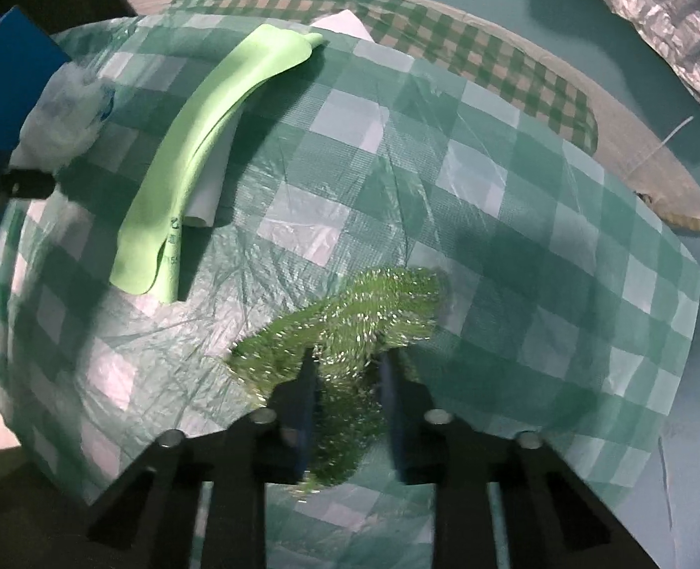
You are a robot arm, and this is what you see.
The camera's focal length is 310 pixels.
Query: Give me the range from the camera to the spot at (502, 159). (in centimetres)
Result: 13.8cm
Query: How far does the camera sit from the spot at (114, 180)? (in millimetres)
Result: 135mm
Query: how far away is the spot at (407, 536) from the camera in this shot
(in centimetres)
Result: 12.5cm
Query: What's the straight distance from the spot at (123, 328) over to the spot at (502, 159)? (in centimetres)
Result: 22.0cm
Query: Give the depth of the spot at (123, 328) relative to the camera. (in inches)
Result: 5.1in
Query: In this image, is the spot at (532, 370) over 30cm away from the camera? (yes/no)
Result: no
